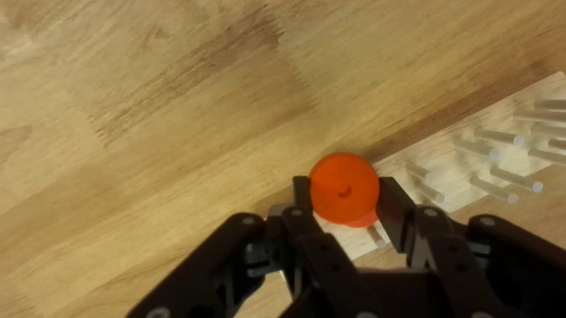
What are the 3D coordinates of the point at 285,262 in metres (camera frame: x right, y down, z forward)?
(0.000, 0.038, 0.121)

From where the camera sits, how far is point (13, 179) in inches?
8.42

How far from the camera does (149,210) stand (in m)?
0.220

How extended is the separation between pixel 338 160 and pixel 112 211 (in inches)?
6.19

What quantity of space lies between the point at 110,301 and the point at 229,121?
0.513 feet

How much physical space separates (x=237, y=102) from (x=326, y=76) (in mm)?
60

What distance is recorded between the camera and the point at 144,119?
0.686 ft

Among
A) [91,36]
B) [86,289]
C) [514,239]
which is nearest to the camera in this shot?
[514,239]

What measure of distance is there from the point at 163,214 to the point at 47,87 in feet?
0.351

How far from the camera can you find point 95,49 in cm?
20.0

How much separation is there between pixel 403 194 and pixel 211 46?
0.469ft

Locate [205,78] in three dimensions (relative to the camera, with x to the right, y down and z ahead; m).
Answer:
(-0.050, -0.052, 0.205)

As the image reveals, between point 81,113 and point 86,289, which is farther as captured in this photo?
point 86,289

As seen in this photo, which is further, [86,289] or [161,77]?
[86,289]

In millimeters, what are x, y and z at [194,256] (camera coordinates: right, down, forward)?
(-28, 29, 99)

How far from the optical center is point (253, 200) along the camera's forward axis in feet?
0.726

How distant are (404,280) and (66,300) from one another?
24.3 centimetres

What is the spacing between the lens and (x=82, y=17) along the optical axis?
0.197 meters

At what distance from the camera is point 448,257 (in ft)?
0.303

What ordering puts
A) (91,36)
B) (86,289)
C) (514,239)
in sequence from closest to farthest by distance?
(514,239) → (91,36) → (86,289)

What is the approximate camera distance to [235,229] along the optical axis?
11.2 centimetres

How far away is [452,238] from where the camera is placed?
0.101 m

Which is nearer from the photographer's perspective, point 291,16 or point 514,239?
point 514,239
